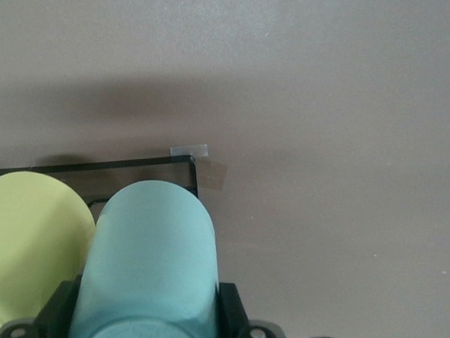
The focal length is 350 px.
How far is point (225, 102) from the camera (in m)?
0.273
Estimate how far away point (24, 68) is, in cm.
26.7
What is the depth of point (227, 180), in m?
0.295
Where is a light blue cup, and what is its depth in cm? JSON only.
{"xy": [144, 329], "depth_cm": 11.9}
